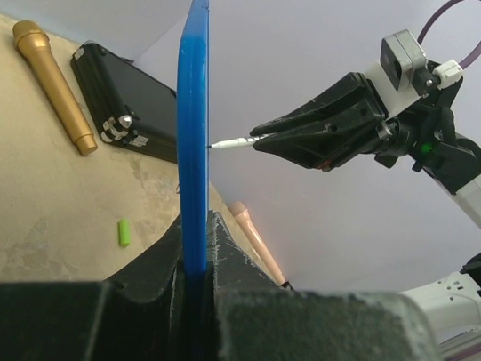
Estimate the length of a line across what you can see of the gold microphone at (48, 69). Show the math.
Physical span ≈ 23.2 cm
Edge pixels: (20, 21), (95, 149)
Apparent span = √((95 − 20)² + (149 − 21)²) = 148 px
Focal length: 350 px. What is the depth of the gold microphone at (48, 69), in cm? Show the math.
Depth = focal length × physical span ÷ apparent span = 350 × 23.2 ÷ 148 = 54.9 cm
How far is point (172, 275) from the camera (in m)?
0.081
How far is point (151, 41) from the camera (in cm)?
95.6
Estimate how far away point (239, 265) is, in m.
0.087
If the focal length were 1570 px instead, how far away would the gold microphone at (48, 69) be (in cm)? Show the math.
Depth = focal length × physical span ÷ apparent span = 1570 × 23.2 ÷ 148 = 246.1 cm
